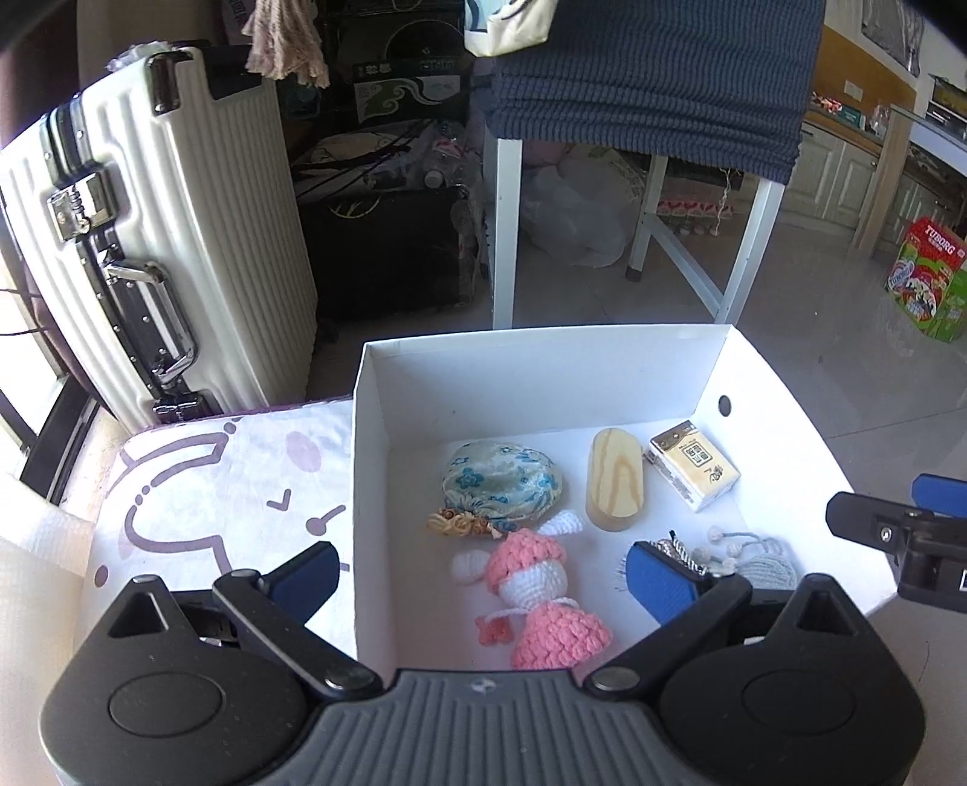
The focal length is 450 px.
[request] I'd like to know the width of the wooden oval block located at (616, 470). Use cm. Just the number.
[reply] 4.4
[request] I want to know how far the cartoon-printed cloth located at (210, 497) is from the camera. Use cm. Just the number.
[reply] 31.7
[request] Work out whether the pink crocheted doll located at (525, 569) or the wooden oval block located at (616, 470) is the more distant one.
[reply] wooden oval block
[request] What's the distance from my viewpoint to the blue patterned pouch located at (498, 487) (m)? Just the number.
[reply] 0.327
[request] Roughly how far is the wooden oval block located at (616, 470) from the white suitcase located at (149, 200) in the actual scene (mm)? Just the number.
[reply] 420
